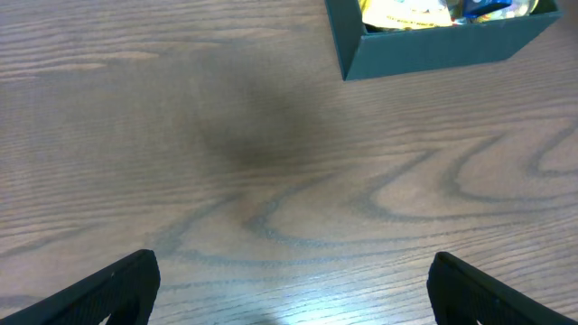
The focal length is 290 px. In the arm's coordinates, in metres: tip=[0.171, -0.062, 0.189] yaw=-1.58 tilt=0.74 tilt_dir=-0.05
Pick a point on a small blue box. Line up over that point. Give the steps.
Small blue box: at (388, 53)
Going straight down, the gripper lands at: (282, 253)
Error right in the image ≈ 0.102 m
Error up in the image ≈ 0.193 m
Image right, in the arm's axes = (cos(yaw), sin(yaw)) = (cos(-1.58), sin(-1.58)) = (-0.009, -1.000)
Image up, in the arm's axes = (-sin(yaw), cos(yaw)) = (1.000, -0.009)
Move = error right × image right + error up × image up = 0.102 × (-0.009, -1.000) + 0.193 × (1.000, -0.009) = (0.192, -0.104) m
New position = tip + move = (0.171, -0.062) + (0.192, -0.104) = (0.363, -0.166) m
Length of the move = √(0.192² + (-0.104)²) = 0.218 m
Lined up already (within 0.02 m)? 0.218 ≥ 0.02, so no
